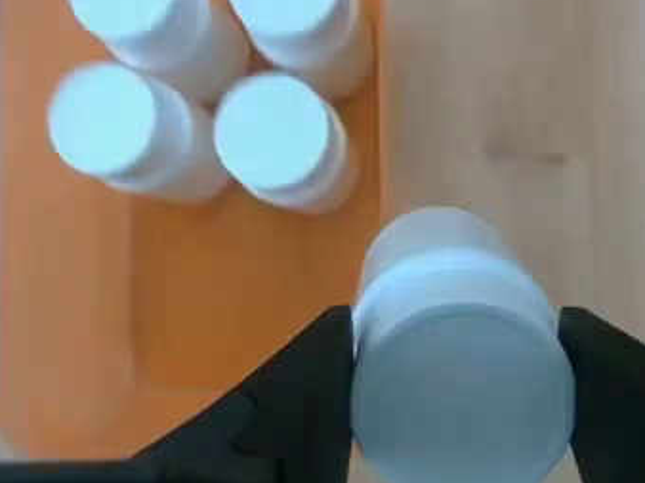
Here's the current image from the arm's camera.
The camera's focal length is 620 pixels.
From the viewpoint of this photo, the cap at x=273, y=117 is 19.5 cm away.
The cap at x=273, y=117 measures 3.7 cm across.
